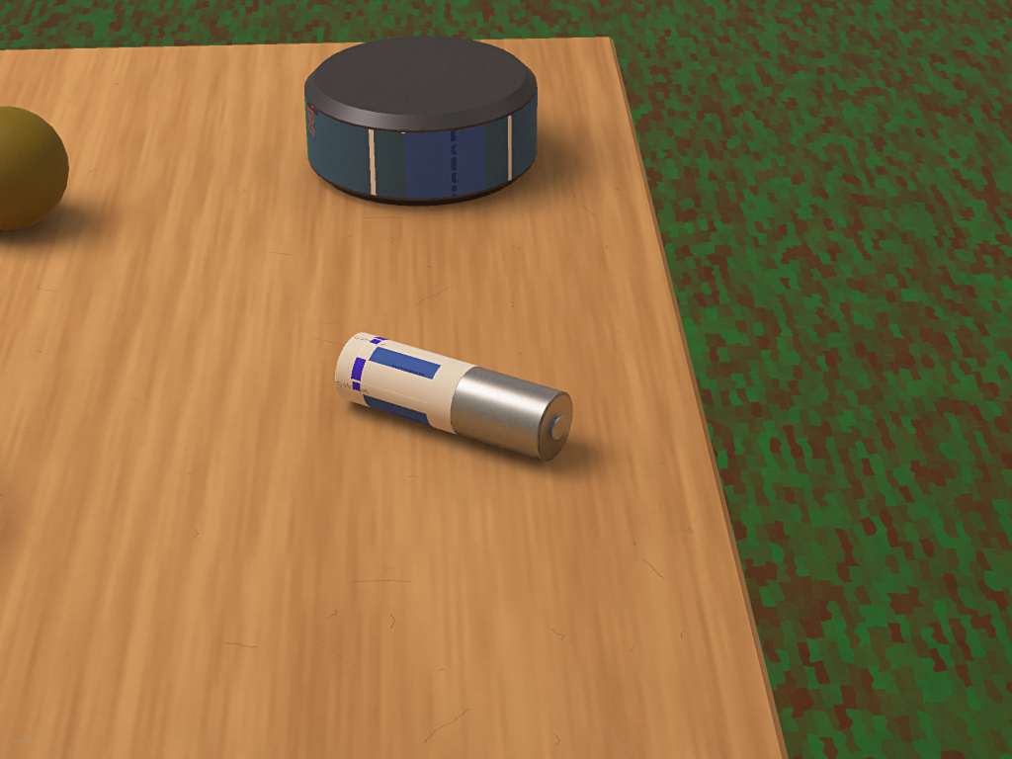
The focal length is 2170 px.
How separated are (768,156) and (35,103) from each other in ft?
7.66

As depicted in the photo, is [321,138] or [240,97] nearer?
[321,138]

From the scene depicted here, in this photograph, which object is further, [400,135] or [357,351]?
[400,135]

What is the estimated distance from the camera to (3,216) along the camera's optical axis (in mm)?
741

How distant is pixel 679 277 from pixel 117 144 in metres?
2.00

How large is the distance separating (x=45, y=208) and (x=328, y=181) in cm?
10.2

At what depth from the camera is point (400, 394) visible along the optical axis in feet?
2.08

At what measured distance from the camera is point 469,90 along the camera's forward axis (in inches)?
30.56

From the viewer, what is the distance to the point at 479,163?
768 millimetres

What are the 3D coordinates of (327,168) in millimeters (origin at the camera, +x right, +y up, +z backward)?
(-64, 76, -780)

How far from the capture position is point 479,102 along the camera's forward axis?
0.77 metres

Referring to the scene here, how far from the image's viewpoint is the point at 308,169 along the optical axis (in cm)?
80.3

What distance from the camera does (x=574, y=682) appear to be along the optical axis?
53.6cm

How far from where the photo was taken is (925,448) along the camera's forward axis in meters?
2.42

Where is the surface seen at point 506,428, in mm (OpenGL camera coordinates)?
(0, -14, -617)

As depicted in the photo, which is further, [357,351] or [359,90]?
[359,90]

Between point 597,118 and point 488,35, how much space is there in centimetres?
273.8
